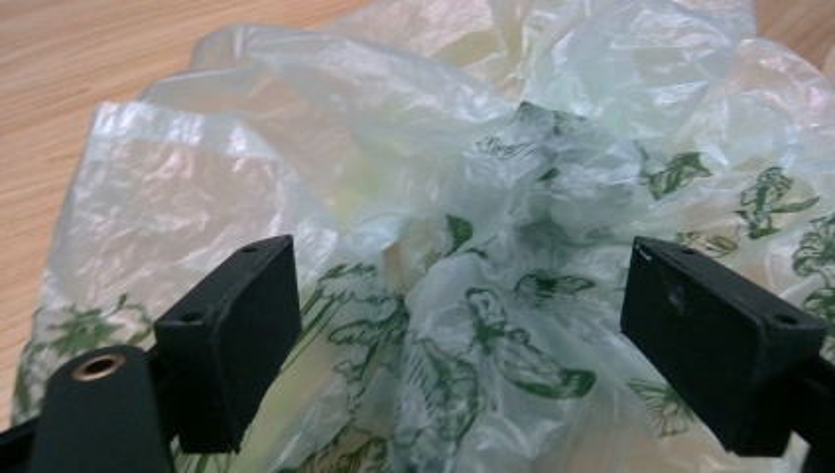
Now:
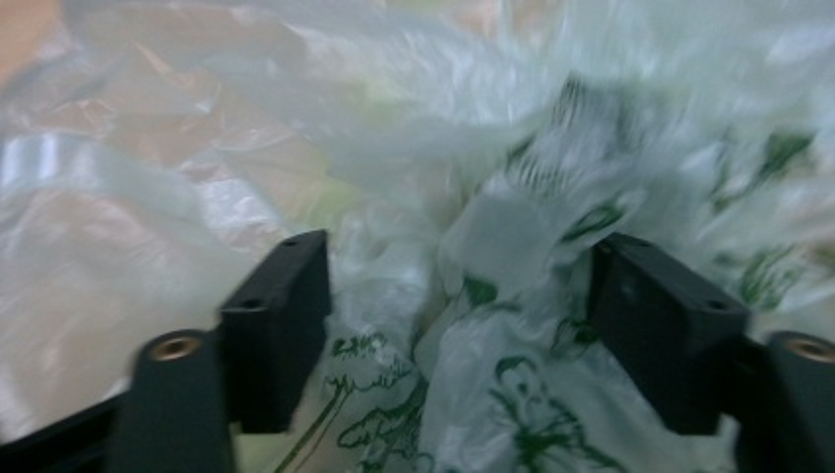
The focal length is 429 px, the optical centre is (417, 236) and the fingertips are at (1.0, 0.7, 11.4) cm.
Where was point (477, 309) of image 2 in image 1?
[457, 249]
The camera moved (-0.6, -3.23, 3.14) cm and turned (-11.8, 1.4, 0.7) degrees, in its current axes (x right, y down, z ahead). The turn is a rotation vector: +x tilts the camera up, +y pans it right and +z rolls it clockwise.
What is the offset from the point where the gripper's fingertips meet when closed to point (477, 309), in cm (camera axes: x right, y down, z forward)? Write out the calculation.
In image 1: (457, 249)
Lens distortion: small
Corrected for the turn = (457, 249) rotated by (11.8, -1.4, -0.7) degrees = (447, 159)
Parallax in y = 159 − 309 = -150 px
Pixels from centre = 159 − 236 = -77 px
Depth = (focal length × move down − pixels from centre × move ahead) / parallax = (429 × (-3.23) − (-77) × 3.14) / (-150) = (-1385.67 − (-241.78)) / (-150) = -1143.89 / (-150) = 7.6 cm
Right of the camera = (x − centre x) × depth / focal length = (477 − 417) × 7.6 / 429 = 1.1 cm
Down from the camera = (y − centre y) × depth / focal length = (309 − 236) × 7.6 / 429 = 1.3 cm
From the fingertips = (right, down, depth) − fingertips = (1.1, 1.3, 7.6) − (1.0, 0.7, 11.4) = (0.1, 0.6, -3.8) cm
Would the fingertips close on that exact spot? maybe
